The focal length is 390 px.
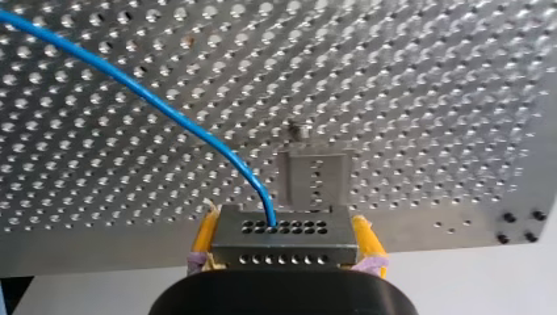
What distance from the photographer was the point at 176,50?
297 mm

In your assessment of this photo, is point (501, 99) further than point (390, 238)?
No

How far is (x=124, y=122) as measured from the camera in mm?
328

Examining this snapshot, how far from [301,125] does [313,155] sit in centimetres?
12.1

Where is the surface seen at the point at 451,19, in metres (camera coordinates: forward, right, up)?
(0.294, 0.127, 0.111)

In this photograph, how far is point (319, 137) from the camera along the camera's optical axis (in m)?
0.344

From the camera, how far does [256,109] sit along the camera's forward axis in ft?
1.074

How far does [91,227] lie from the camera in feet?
1.280

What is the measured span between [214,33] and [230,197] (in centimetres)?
15.4

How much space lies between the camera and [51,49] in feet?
0.958

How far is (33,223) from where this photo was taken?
1.258 ft

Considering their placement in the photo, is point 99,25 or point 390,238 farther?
point 390,238

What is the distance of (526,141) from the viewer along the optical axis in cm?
35.6

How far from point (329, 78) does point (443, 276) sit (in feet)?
1.262

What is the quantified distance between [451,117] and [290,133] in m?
0.138

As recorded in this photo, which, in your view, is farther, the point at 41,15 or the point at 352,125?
the point at 352,125

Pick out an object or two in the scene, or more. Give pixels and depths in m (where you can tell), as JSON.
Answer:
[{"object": "blue cable", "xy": [164, 105]}, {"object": "grey holder", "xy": [313, 180], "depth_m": 0.228}]

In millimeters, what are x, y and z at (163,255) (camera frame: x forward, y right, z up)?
(414, -122, -91)
